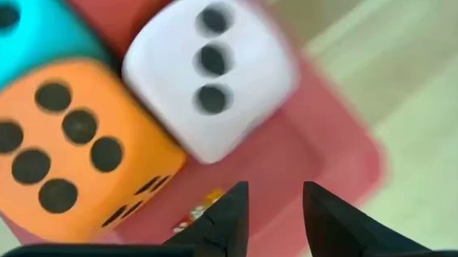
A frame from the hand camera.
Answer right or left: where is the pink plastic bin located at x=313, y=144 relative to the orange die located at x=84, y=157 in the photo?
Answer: right
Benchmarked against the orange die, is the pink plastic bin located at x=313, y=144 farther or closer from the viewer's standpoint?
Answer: farther
